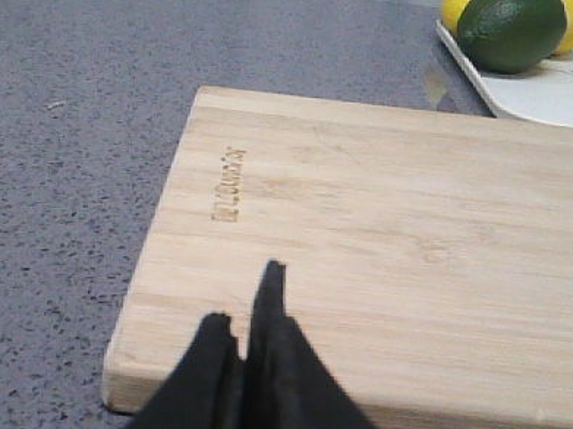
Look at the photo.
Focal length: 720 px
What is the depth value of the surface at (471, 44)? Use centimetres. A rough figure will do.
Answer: The depth is 53 cm.
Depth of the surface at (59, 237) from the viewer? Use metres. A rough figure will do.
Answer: About 0.28 m from the camera.
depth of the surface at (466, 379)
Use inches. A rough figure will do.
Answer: Looks like 8 in.
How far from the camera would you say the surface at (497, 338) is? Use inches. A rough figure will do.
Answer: Estimated at 9 in.
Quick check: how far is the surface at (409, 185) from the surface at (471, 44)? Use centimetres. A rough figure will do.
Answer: Around 25 cm.
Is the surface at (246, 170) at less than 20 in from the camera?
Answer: yes
